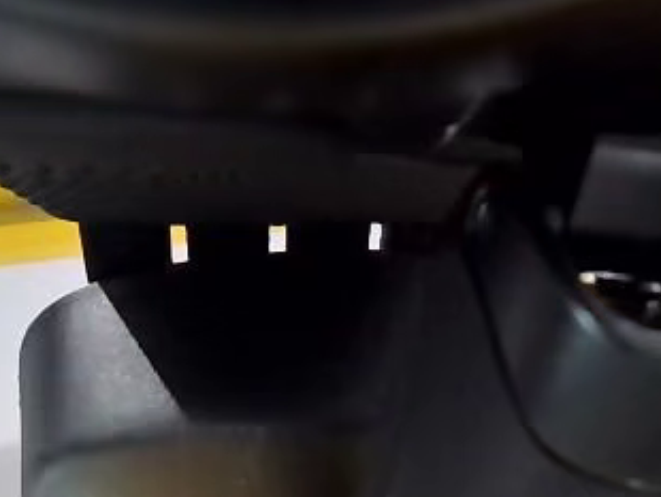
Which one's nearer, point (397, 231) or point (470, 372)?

point (470, 372)

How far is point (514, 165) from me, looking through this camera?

6.7 cm

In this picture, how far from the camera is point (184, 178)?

7.0 cm

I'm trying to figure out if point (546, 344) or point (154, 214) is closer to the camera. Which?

point (546, 344)

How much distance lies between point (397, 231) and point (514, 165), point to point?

2.3 cm

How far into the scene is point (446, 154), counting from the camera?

6.5 cm

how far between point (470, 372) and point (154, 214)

4.3 cm

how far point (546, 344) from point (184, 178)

4.0 cm

